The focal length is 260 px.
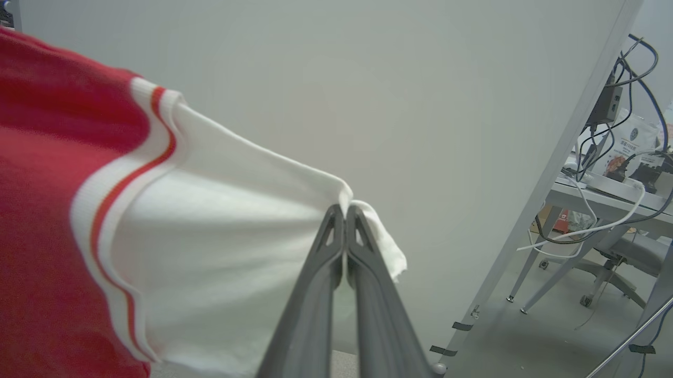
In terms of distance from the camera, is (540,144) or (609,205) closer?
(540,144)

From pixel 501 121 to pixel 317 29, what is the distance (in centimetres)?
35.9

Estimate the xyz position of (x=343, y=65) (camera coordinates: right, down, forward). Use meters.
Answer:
(0.011, -0.214, 0.446)

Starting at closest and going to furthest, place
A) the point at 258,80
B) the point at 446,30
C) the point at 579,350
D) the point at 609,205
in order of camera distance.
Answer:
1. the point at 446,30
2. the point at 258,80
3. the point at 609,205
4. the point at 579,350

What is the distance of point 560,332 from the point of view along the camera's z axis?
1.370 meters

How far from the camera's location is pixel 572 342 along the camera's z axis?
52.06 inches

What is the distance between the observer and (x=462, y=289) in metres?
0.582

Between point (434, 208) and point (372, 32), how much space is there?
1.139 ft

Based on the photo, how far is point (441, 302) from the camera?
602 millimetres

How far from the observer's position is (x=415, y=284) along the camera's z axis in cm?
59.4

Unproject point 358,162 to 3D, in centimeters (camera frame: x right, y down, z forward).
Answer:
(4.4, -5.1, 51.1)

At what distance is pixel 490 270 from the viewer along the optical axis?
556 millimetres

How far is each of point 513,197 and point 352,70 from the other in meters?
0.392

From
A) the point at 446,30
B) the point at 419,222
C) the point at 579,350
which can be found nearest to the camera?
the point at 446,30

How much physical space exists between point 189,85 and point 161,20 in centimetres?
11.3

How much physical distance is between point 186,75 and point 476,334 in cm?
149.8

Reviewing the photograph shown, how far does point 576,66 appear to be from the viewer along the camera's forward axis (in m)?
0.404

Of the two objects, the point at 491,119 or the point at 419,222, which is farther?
the point at 419,222

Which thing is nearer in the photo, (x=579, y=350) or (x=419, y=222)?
(x=419, y=222)

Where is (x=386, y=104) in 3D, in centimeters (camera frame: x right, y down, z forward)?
(9.0, -15.1, 46.3)

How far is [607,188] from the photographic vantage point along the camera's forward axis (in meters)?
0.612

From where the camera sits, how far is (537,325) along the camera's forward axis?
1.388m

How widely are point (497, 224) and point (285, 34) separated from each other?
1.778 ft
